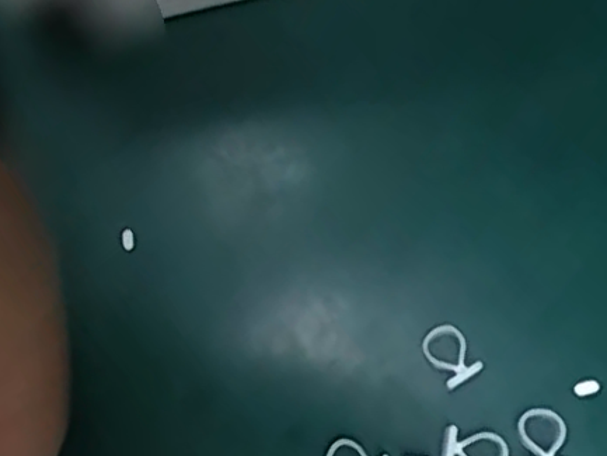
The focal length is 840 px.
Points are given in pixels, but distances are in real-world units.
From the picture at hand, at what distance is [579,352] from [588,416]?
0.76 inches

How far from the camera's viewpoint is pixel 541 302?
0.271 m

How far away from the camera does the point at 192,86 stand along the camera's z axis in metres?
0.335

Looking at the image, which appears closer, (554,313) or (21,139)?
(554,313)

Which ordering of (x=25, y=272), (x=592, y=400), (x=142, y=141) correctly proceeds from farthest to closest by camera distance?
1. (x=142, y=141)
2. (x=592, y=400)
3. (x=25, y=272)

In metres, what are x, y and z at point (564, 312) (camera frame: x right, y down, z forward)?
(0.080, 0.026, 0.270)

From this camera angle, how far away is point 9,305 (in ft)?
0.480

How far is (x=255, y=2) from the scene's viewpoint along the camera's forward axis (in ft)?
0.977

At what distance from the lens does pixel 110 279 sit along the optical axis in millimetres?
350

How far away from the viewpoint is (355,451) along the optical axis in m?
0.254

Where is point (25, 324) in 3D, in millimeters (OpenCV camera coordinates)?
(-53, 19, 157)

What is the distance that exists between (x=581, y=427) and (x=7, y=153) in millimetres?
222

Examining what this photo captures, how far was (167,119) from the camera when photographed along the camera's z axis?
1.130 ft

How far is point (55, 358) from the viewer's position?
7.15 inches

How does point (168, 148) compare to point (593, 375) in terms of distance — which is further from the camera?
point (168, 148)

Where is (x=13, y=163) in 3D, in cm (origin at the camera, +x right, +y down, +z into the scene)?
(-11.5, -2.6, 32.3)

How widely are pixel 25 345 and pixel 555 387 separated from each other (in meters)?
0.162

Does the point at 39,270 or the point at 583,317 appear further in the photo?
the point at 583,317

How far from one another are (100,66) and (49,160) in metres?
0.047

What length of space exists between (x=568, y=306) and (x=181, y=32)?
0.540 feet

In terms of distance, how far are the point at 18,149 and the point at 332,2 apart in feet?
0.433

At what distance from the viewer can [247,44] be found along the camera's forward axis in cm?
31.4

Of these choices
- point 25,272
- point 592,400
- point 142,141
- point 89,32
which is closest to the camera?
point 25,272
